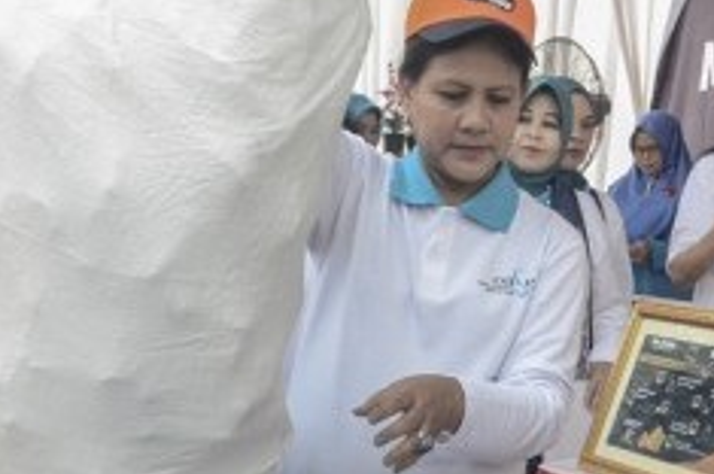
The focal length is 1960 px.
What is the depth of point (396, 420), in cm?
244.6
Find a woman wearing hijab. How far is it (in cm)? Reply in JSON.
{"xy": [600, 247], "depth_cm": 418.2}
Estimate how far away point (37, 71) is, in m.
1.986
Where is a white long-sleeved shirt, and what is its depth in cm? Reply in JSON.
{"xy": [405, 332], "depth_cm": 268.4}
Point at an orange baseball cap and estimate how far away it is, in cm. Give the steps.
Position in the image: (469, 4)
Edges: (411, 4), (530, 1)
Size in the image = sqrt((530 - 411)^2 + (4 - 1)^2) = 119 px
Actual size ≈ 16.1 cm
Depth = focal length * actual size / size in the image = 1960 * 16.1 / 119 = 265.2 cm
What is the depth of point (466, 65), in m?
2.680
